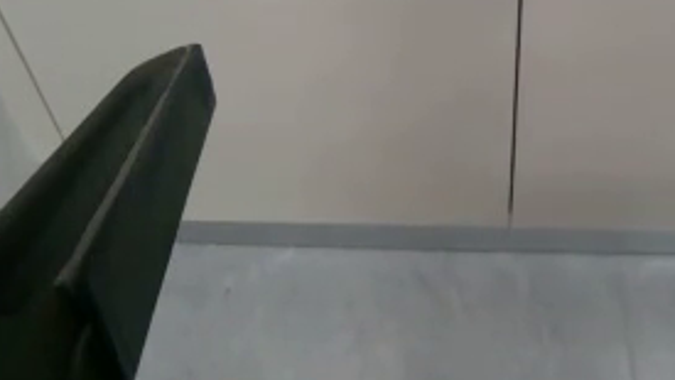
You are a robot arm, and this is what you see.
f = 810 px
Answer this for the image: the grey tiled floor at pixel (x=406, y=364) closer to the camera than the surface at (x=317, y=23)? No.
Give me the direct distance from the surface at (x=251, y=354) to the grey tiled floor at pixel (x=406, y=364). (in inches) It comes to 5.9 in.
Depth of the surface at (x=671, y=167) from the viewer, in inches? The camera is 26.2 in from the surface at (x=671, y=167).
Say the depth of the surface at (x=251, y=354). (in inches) About 32.1 in from the camera.
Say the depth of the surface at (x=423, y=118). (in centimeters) Roughly 66.0 cm.
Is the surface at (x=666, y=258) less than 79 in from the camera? Yes.
